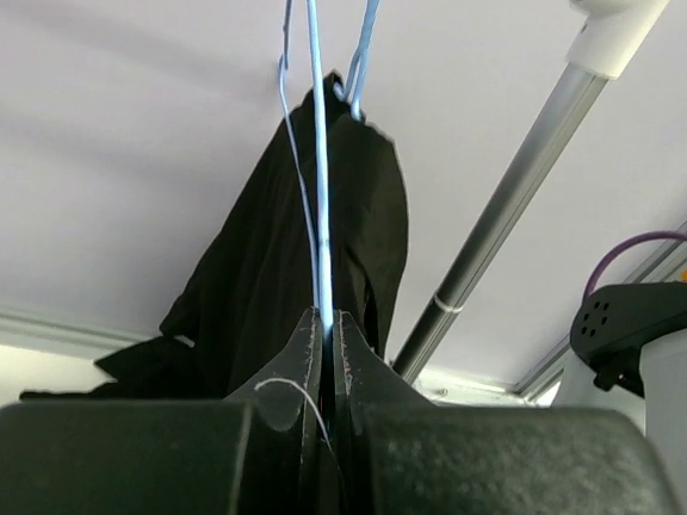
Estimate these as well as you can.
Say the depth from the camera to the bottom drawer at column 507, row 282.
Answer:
Can't see any bottom drawer
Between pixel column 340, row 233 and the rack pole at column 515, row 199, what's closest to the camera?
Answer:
Pixel column 340, row 233
